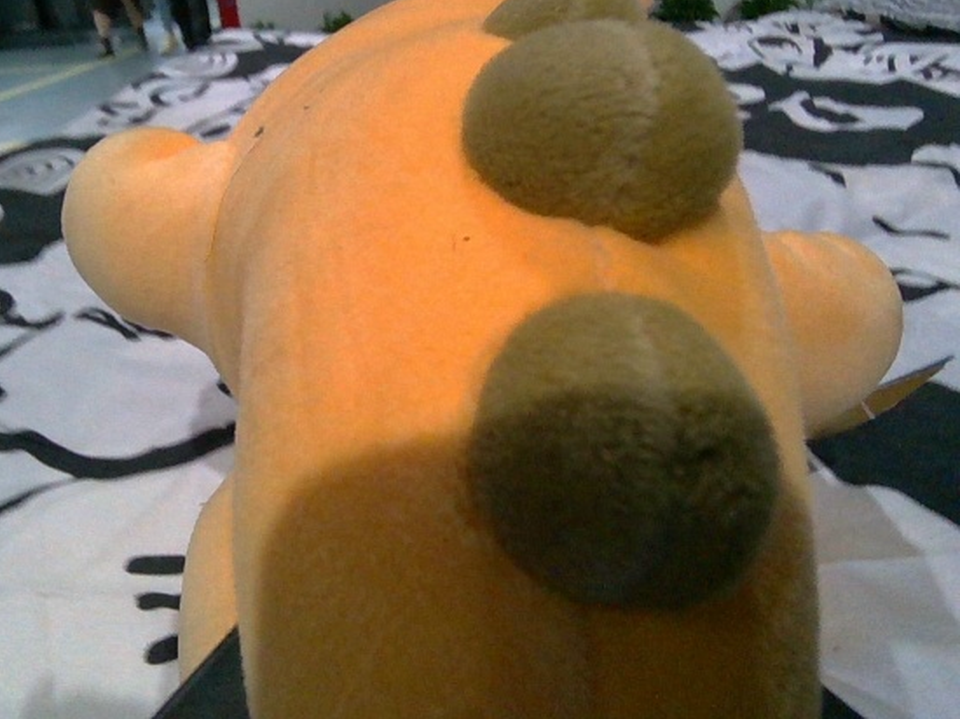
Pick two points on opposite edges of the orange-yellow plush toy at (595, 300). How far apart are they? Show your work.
Actual size ≈ 17.1 cm
Endpoints: (109, 300), (898, 300)
Apparent size = 898 - 109 = 789 px
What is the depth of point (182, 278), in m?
0.139
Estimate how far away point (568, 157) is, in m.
0.061
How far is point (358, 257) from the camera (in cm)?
6.9
